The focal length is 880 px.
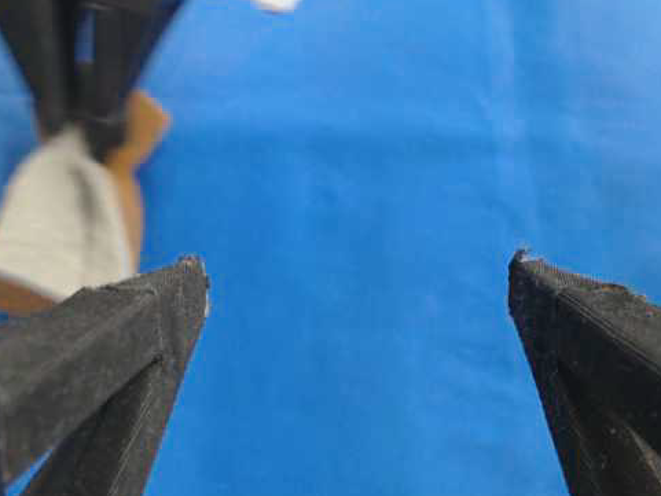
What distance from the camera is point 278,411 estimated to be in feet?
1.046

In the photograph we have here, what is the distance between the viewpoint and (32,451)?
0.325ft

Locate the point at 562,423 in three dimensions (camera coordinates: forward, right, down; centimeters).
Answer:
(13.6, 3.6, 2.7)

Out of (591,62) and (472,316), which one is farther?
(591,62)

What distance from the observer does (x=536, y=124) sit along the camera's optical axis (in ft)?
1.228

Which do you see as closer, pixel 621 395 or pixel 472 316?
pixel 621 395

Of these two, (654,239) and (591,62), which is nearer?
(654,239)

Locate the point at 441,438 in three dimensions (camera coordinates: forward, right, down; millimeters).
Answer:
(313, 40, 68)

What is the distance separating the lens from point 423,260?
34.5cm

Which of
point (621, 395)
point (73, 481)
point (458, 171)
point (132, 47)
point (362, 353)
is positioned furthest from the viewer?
point (458, 171)

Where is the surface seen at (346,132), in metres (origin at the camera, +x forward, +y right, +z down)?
(0.373, 0.007, -0.049)

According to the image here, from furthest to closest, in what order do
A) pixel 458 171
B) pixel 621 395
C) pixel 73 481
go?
pixel 458 171 > pixel 73 481 > pixel 621 395

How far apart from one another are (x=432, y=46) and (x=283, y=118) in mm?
77

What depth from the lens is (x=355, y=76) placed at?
1.268 ft

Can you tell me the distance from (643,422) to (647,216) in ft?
0.885

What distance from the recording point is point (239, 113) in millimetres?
378

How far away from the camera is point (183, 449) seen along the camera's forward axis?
0.313 m

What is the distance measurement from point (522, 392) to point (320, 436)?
0.248ft

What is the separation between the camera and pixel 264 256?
0.347 m

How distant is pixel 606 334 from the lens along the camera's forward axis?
0.373 feet

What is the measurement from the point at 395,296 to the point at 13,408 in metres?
0.251

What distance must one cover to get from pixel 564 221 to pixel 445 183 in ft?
0.165

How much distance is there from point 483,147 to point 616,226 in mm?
64
